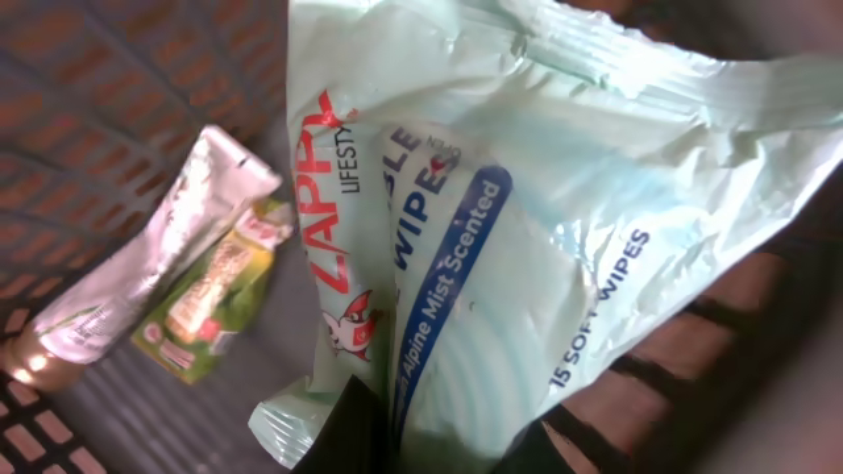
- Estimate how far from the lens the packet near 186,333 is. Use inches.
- Estimated at 11.4 in.
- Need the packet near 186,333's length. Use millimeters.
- About 139 mm, I think.
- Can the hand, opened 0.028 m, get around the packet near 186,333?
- no
